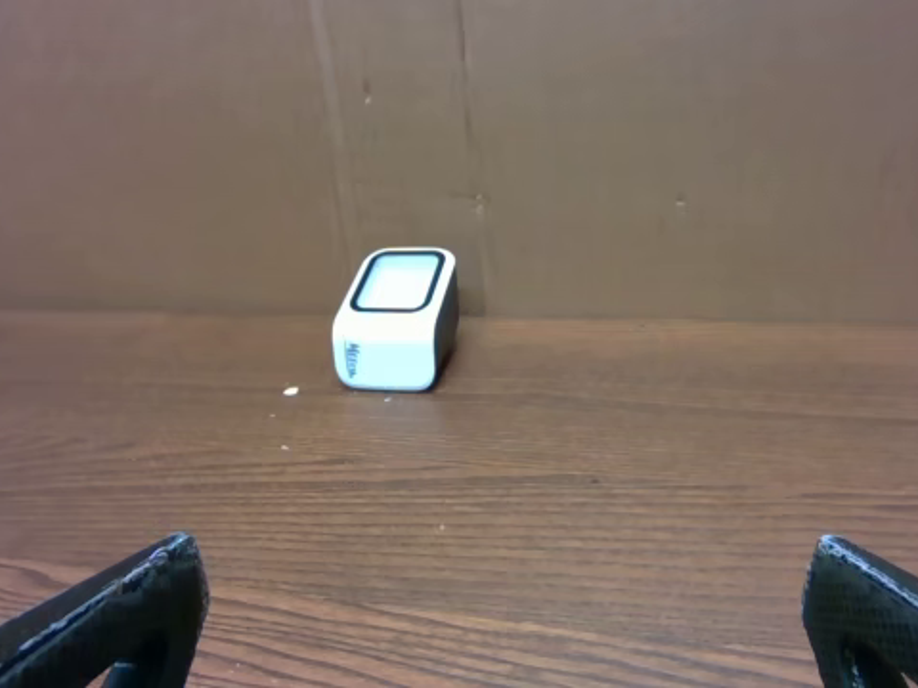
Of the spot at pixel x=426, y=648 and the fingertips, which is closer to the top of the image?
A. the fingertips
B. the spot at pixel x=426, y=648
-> A
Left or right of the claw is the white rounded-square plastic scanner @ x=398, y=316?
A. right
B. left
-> B
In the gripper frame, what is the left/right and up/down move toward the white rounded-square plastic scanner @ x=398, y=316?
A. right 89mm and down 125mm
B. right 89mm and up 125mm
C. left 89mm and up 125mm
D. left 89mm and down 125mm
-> D
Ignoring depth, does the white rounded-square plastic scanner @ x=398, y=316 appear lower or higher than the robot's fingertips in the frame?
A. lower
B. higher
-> B
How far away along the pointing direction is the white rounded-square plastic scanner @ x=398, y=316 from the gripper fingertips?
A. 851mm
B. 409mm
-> B
